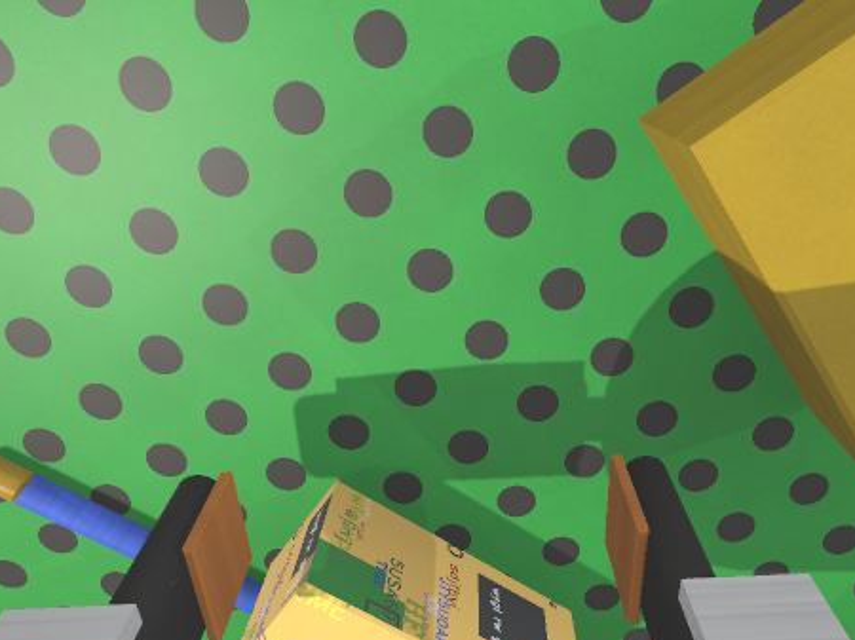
- find the forward offset of pixel (0, 177) from the fingertips along the tool axis
- About 28 mm
- Checking alignment with the pen: does the arm go left or right?
- Left
- Which way, and how far, should the hand shift sideways to be centered on the box located at (396, 610)?
- Left by 7 mm
- Measure the sideways offset of pixel (0, 177) from the jaws.
- Left by 81 mm
- how should the end effector move to reach pixel (641, 316), relative to itself
- Right by 46 mm, up by 30 mm and forward by 24 mm
